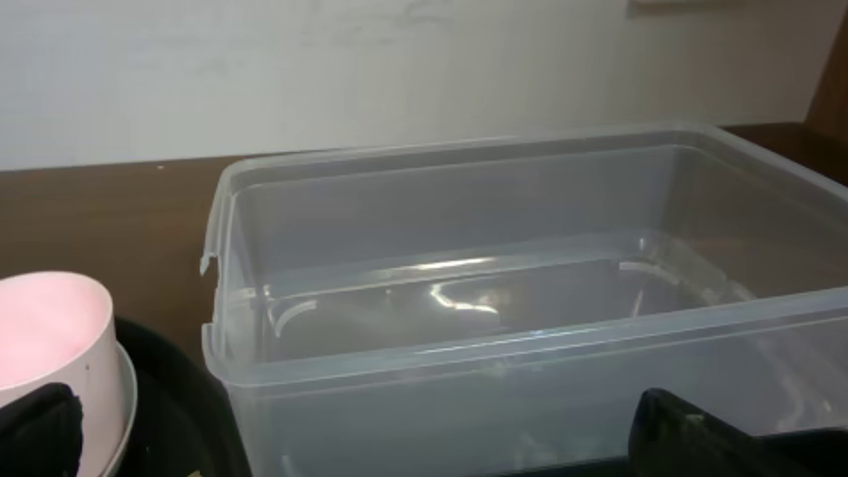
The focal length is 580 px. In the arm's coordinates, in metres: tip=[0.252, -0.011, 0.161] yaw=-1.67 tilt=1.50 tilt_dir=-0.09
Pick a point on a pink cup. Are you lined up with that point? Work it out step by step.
Pink cup: at (22, 336)
Going straight down, the gripper lands: below the image
Error right in the image ~ -0.162 m
Error up in the image ~ 0.142 m
Image right, in the arm's axes = (cos(yaw), sin(yaw)) = (cos(-1.67), sin(-1.67)) = (-0.099, -0.995)
Image up, in the arm's axes = (-sin(yaw), cos(yaw)) = (0.995, -0.099)
Move = error right * image right + error up * image up = -0.162 * (-0.099, -0.995) + 0.142 * (0.995, -0.099) = (0.157, 0.147) m
Goal = tip + move = (0.252, -0.011) + (0.157, 0.147) = (0.409, 0.136) m
Length of the move = sqrt(0.157**2 + 0.147**2) = 0.215 m
Lined up (within 0.02 m)? 0.215 >= 0.02, so no
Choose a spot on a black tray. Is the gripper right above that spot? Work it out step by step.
Black tray: at (184, 440)
Going straight down, the gripper lands: below the image
Error right in the image ~ -0.094 m
Error up in the image ~ 0.134 m
Image right, in the arm's axes = (cos(yaw), sin(yaw)) = (cos(-1.67), sin(-1.67)) = (-0.099, -0.995)
Image up, in the arm's axes = (-sin(yaw), cos(yaw)) = (0.995, -0.099)
Move = error right * image right + error up * image up = -0.094 * (-0.099, -0.995) + 0.134 * (0.995, -0.099) = (0.143, 0.080) m
Goal = tip + move = (0.252, -0.011) + (0.143, 0.080) = (0.395, 0.069) m
Length of the move = sqrt(0.143**2 + 0.080**2) = 0.164 m
Lined up (within 0.02 m)? 0.164 >= 0.02, so no
